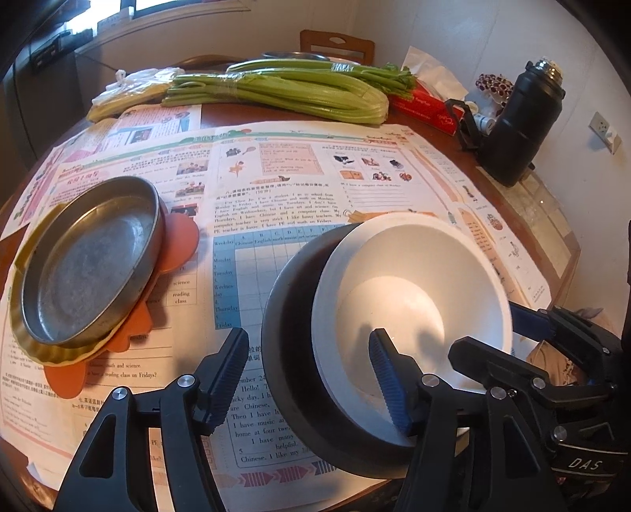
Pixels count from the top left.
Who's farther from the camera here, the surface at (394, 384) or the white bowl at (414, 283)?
white bowl at (414, 283)
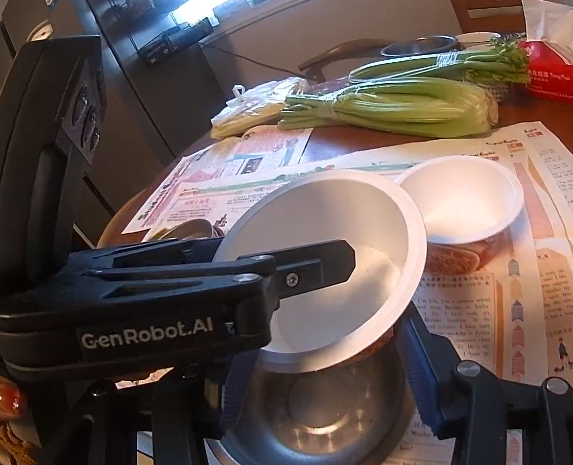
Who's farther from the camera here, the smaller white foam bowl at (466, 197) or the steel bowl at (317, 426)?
smaller white foam bowl
